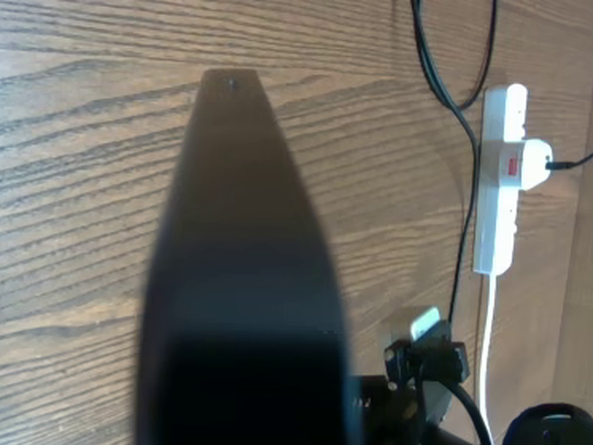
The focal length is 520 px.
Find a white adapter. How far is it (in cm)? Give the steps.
Location: (515, 156)
Opposite edges: (508, 267), (520, 84)
Apparent size = sqrt((520 - 508)**2 + (267 - 84)**2) = 183 px
True size ~ 20.2 cm
Distance = focal length * true size / apparent size = 520 * 20.2 / 183 = 57.4 cm
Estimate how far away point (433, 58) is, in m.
0.463
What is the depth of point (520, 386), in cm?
80.6
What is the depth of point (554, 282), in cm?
83.0
